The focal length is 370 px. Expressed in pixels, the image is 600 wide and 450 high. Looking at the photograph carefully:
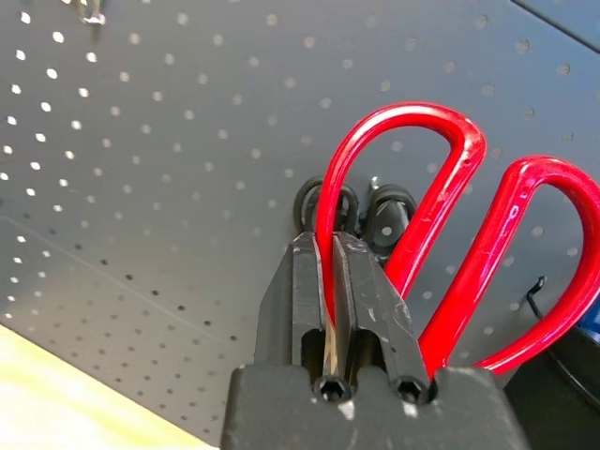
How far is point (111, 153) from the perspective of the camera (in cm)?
24.4

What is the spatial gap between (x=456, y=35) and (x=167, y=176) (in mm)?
185

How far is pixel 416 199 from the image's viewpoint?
0.21 m

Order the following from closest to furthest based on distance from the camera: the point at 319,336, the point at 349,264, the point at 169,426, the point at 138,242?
1. the point at 319,336
2. the point at 349,264
3. the point at 138,242
4. the point at 169,426

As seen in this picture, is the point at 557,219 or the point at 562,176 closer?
the point at 562,176

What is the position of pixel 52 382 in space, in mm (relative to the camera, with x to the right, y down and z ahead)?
(-224, 143, 337)

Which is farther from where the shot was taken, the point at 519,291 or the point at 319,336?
the point at 519,291

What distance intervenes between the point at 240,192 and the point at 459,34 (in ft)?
0.48

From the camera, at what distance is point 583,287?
0.11 meters

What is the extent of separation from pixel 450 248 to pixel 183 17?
0.20m

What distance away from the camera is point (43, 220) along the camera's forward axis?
0.909 ft

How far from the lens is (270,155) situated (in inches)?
8.77

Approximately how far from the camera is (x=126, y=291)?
0.29m

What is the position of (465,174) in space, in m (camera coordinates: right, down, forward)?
(0.047, -0.014, 0.104)

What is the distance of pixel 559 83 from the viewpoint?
0.587ft

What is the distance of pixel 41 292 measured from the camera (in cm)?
30.7

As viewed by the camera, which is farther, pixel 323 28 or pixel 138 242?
pixel 138 242

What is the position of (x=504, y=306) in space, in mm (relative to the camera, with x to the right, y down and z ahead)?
(131, 51, 232)

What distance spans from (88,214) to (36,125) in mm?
67

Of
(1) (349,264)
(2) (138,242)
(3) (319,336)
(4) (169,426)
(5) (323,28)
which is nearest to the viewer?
(3) (319,336)

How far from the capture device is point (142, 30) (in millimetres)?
209

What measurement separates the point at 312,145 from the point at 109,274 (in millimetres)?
189

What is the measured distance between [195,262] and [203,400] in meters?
0.14
